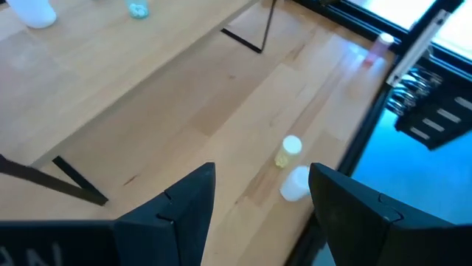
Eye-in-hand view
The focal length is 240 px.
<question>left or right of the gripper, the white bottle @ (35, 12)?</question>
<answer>left</answer>
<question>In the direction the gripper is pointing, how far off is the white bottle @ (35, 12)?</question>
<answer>18.3 cm</answer>
